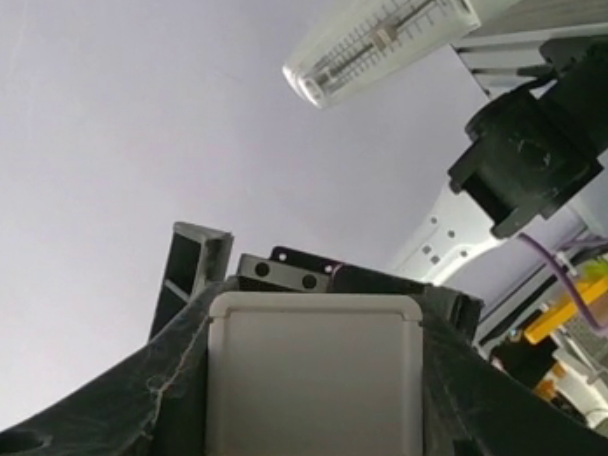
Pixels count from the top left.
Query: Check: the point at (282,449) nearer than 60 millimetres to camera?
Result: no
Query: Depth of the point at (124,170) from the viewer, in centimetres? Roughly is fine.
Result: 80 centimetres
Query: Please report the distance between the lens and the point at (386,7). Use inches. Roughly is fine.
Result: 22 inches
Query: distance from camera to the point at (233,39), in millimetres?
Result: 795 millimetres
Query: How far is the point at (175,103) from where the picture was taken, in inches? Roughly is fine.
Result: 31 inches
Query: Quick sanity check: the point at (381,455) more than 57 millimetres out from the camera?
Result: yes
